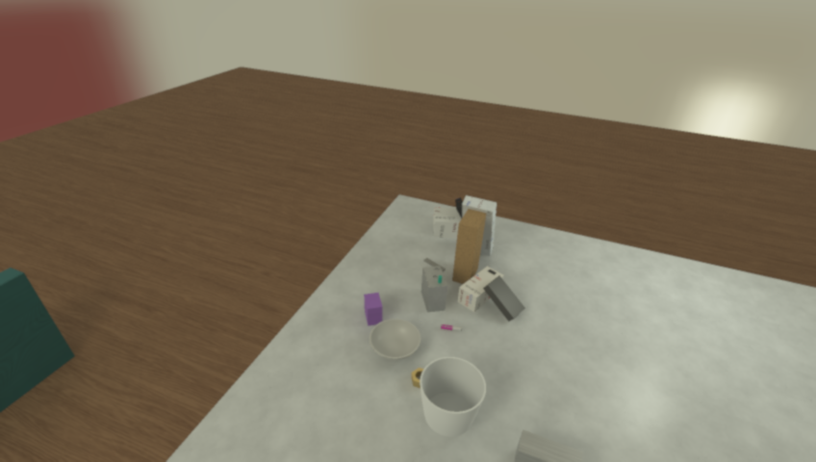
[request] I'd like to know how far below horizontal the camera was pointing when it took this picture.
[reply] ~34°.
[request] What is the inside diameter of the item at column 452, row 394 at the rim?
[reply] ~10.5 cm.
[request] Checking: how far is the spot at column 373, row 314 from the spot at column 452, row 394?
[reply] ~23.3 cm.
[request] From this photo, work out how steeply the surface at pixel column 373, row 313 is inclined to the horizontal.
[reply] ~89°.
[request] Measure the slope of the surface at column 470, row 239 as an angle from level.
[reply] ~90°.
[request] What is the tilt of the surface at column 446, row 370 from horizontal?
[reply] ~83°.
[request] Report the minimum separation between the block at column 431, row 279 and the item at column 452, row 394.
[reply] ~19.7 cm.
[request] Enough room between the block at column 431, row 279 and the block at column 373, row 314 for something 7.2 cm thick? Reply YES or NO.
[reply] YES.
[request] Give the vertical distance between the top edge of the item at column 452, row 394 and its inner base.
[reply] ~8.3 cm.
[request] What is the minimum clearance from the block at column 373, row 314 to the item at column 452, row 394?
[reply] ~19.5 cm.
